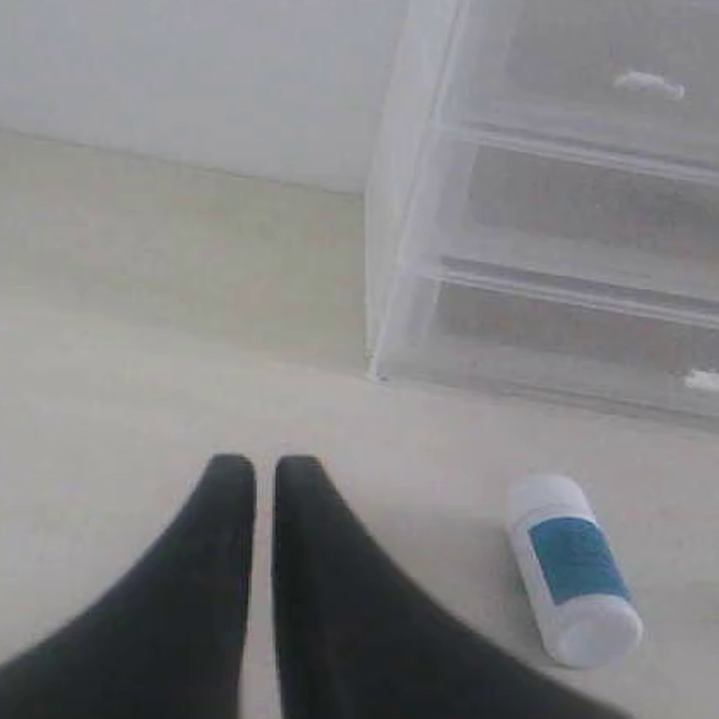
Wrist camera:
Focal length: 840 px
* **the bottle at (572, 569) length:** 0.08 meters.
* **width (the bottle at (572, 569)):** 0.04 meters.
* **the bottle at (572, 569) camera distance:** 0.33 meters.
